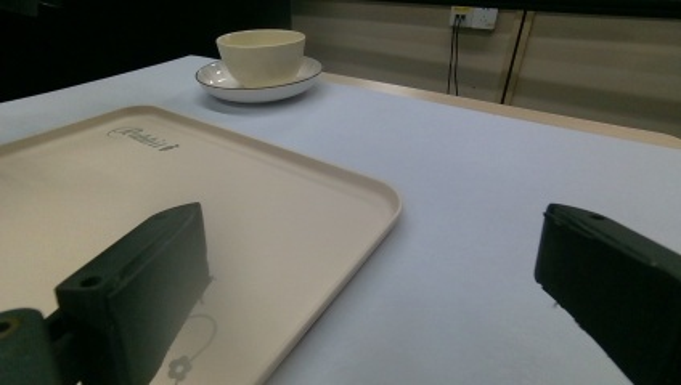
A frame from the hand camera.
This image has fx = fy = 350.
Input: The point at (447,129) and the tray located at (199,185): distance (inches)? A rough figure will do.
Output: 11 in
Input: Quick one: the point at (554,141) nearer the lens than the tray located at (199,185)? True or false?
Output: False
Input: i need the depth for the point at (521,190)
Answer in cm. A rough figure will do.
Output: 30 cm
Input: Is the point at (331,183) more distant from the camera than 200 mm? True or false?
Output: True
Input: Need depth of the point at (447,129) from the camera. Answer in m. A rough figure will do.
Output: 0.39 m
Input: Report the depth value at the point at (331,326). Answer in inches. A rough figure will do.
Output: 8 in
